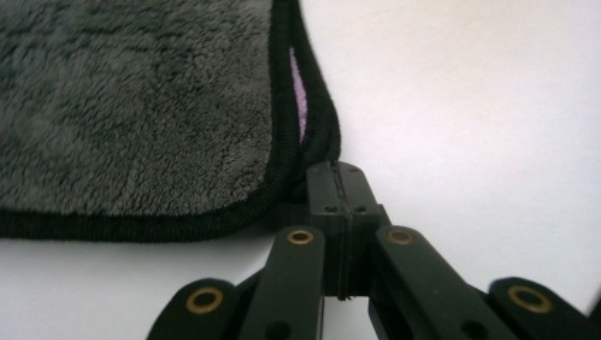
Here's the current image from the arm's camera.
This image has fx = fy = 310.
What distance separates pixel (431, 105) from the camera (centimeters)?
15.5 cm
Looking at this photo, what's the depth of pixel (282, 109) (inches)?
4.8 in
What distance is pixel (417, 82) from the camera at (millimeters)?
160 mm
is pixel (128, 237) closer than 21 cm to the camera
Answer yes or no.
yes
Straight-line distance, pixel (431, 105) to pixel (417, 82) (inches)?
0.6 in
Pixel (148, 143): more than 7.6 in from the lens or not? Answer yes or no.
no
